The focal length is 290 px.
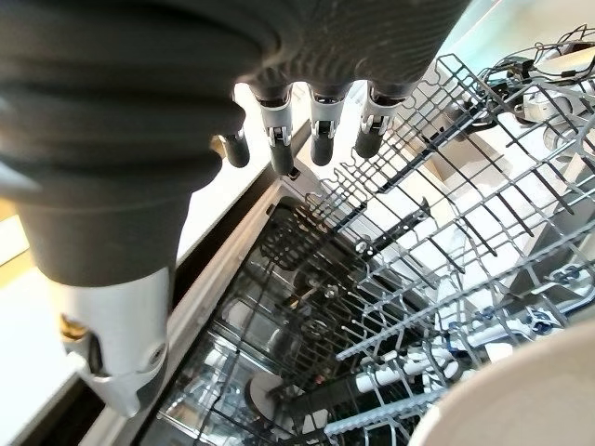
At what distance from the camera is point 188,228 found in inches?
12.64

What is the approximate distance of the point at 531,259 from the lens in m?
0.24

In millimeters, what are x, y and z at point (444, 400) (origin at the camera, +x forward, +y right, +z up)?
(93, 51, -52)

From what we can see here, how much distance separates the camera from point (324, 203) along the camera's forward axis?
53.8cm

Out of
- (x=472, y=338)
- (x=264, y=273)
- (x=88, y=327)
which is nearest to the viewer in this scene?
(x=88, y=327)

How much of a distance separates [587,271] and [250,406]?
37.6cm

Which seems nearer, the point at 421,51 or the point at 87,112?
the point at 87,112

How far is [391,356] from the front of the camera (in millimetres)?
311

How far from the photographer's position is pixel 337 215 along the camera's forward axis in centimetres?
53.5

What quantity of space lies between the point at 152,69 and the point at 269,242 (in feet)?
1.75

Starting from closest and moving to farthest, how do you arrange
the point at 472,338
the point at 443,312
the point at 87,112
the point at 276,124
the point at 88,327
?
the point at 87,112 < the point at 88,327 < the point at 276,124 < the point at 472,338 < the point at 443,312

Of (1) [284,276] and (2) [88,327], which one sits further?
(1) [284,276]

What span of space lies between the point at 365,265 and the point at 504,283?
11.76 inches

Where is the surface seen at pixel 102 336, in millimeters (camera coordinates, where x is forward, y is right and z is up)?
(68, -42, -23)

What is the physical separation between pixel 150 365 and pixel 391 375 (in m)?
0.30

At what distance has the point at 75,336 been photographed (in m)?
0.07

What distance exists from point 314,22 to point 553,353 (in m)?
0.11

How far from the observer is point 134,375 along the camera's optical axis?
3.06 inches

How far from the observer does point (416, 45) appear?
0.07m

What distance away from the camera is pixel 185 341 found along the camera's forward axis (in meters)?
0.27

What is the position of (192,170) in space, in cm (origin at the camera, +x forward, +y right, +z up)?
(5.9, -1.8, 1.3)

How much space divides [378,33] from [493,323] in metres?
0.29

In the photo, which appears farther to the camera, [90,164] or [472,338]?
[472,338]
